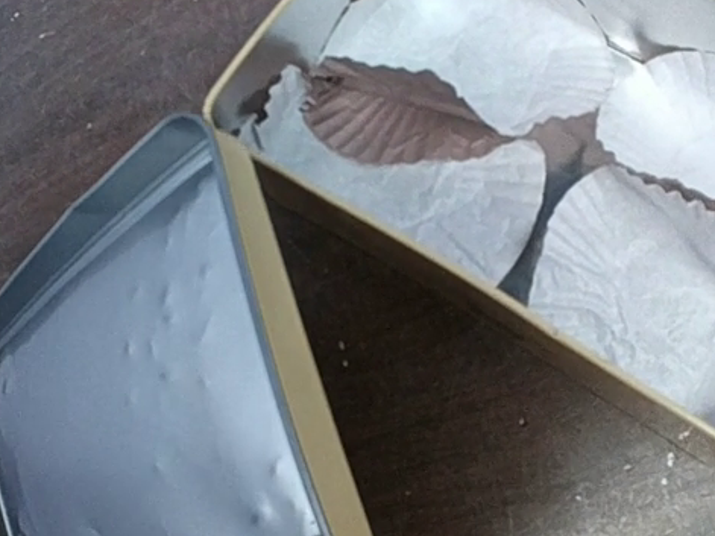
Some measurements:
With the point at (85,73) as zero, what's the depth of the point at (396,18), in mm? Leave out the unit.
-38

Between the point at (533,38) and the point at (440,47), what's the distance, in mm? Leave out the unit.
34

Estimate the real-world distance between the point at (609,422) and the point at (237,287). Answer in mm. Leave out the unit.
114

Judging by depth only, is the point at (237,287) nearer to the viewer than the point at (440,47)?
yes

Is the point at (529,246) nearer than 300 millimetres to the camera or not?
yes

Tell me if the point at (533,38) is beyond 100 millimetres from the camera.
yes

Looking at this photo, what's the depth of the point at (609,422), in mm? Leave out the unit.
137

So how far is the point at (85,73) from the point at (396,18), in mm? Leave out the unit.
149

